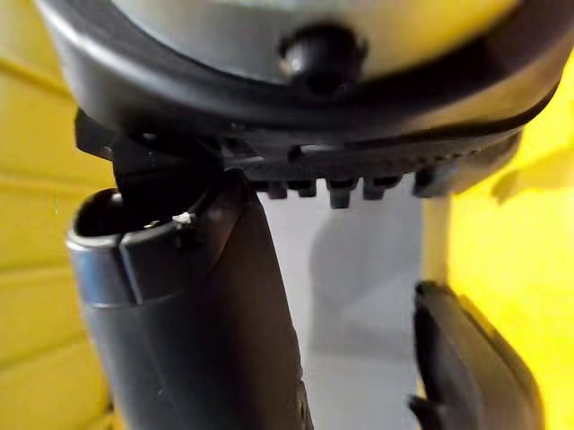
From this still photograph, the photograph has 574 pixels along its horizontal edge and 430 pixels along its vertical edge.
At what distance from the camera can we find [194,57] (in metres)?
0.06

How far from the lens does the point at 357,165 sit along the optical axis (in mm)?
81

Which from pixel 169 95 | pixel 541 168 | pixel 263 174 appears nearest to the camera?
pixel 169 95

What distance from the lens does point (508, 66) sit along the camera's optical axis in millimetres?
52

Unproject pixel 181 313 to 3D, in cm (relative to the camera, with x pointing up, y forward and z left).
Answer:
(-1.8, 5.2, 2.1)

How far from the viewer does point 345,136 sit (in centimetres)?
6.1

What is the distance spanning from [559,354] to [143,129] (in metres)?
0.21

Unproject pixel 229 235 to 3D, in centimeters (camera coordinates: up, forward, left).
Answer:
(-0.3, 6.1, 1.4)

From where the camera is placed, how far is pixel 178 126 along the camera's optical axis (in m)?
0.06

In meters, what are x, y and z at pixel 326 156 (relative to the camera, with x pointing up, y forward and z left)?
(0.017, 0.075, -0.009)

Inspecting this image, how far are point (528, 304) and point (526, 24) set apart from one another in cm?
17.6

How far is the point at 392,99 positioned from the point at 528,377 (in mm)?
197

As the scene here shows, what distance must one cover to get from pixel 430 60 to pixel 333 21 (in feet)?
0.07

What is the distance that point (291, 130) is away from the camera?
6.0 cm

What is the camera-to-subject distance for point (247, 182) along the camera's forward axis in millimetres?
79

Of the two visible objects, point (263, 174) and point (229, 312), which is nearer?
point (229, 312)

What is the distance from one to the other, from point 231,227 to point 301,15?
44 millimetres

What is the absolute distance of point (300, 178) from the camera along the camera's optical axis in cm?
9.0

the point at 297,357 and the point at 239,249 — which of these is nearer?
the point at 239,249

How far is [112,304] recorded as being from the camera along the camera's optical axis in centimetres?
4.8

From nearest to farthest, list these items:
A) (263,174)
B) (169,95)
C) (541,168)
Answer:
(169,95) < (263,174) < (541,168)

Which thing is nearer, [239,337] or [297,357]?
[239,337]

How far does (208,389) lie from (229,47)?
0.238 ft
